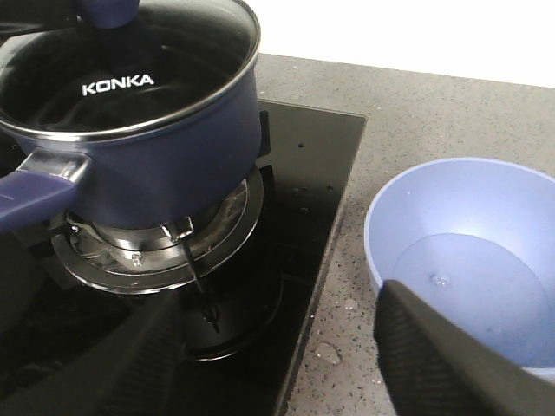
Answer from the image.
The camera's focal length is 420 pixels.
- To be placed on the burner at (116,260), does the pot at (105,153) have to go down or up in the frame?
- down
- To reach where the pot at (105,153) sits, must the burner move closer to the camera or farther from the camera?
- closer
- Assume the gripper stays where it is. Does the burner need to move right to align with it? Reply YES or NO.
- YES
